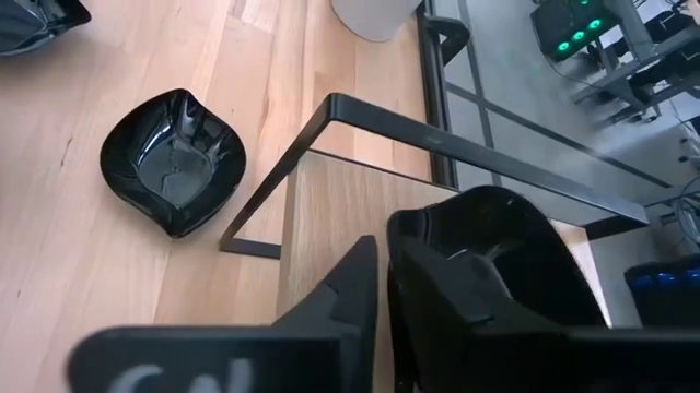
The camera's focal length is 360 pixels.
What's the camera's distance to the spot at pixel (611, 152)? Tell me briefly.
Maybe 293.8 cm.

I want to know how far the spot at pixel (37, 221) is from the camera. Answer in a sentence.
I'd estimate 21.2 cm.

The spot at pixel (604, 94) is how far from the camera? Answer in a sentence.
I'd say 303.3 cm.

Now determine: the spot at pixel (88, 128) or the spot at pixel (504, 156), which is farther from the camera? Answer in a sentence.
The spot at pixel (88, 128) is more distant.

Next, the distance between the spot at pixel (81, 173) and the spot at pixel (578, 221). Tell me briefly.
About 32.6 cm.

